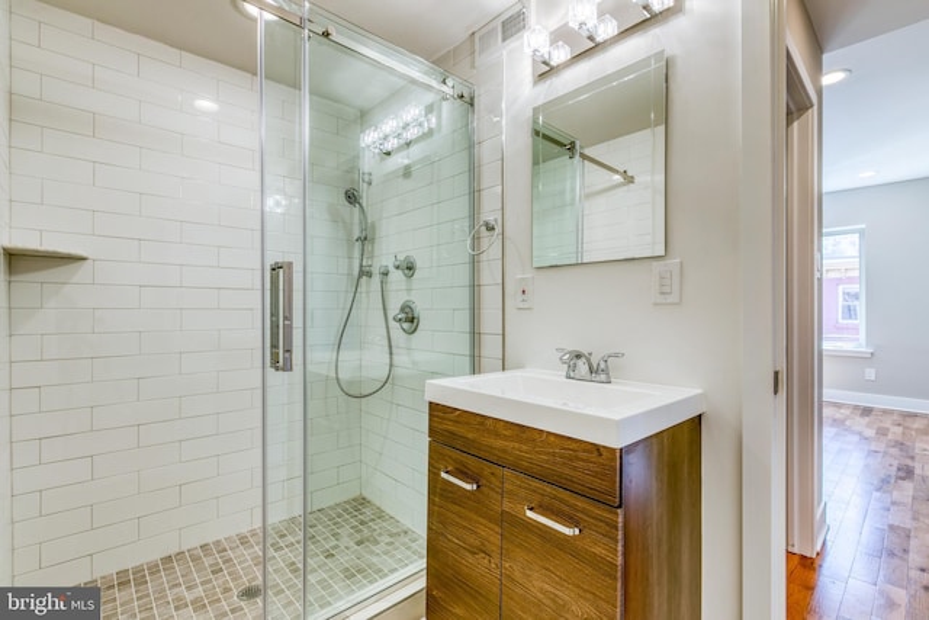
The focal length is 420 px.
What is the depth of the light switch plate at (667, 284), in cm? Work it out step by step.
Endpoints: (667, 260), (667, 304)
Real span ≈ 14.0 cm
Apparent span = 304 - 260 = 44 px
Distance from the camera = focal length · real span / apparent span = 420 · 14.0 / 44 = 133.6 cm
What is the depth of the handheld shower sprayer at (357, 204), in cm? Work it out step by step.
Endpoints: (348, 187), (367, 239)
Real span ≈ 24.0 cm
Apparent span = √((367 - 348)² + (239 - 187)²) = 55 px
Distance from the camera = focal length · real span / apparent span = 420 · 24.0 / 55 = 183.3 cm
